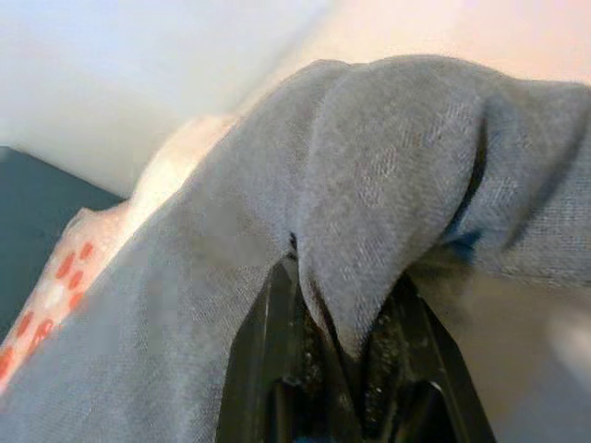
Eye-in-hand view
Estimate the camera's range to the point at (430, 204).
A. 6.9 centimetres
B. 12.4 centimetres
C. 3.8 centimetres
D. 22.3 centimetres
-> A
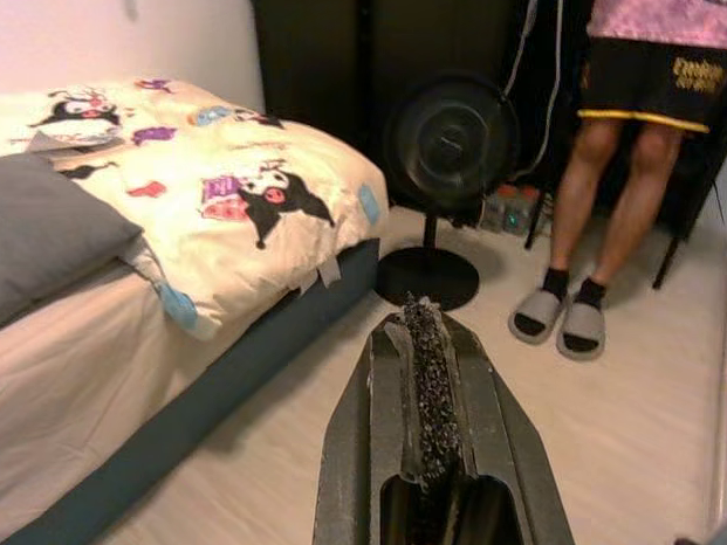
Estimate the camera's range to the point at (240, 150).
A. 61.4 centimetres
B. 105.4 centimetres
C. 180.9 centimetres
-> B
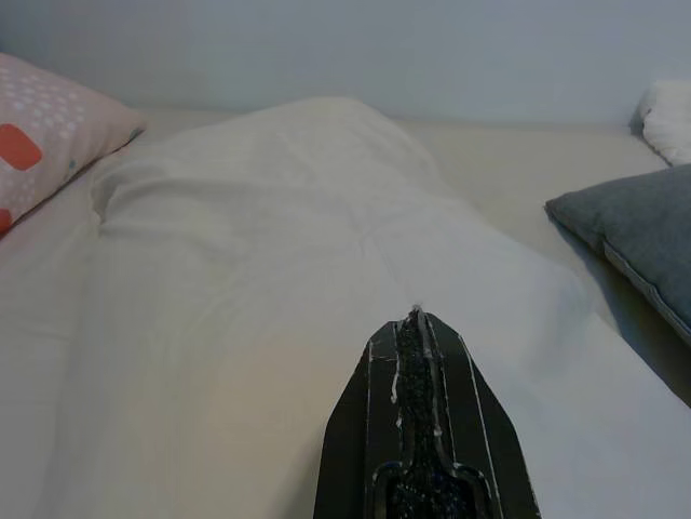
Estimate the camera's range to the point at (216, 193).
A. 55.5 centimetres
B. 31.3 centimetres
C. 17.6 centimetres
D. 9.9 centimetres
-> B
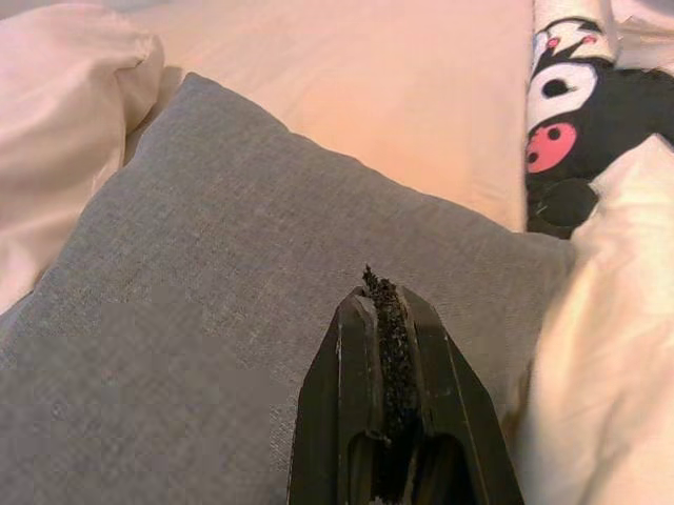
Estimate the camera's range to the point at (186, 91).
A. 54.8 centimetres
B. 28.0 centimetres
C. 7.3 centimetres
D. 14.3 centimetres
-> B
